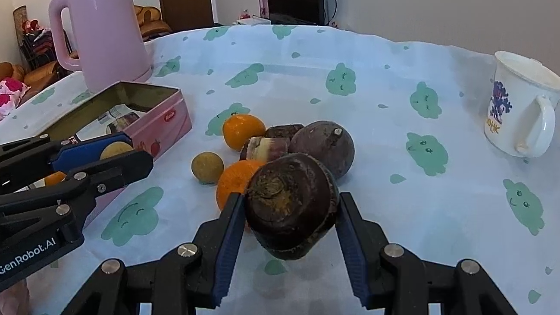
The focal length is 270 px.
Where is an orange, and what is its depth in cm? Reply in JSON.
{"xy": [240, 127], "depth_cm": 24.3}
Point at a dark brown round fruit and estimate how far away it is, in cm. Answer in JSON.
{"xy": [290, 196], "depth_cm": 10.3}
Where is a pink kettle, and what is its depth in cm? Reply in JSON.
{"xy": [111, 48], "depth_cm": 36.6}
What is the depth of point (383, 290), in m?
0.061
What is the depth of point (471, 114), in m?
0.289
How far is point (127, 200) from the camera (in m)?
0.200
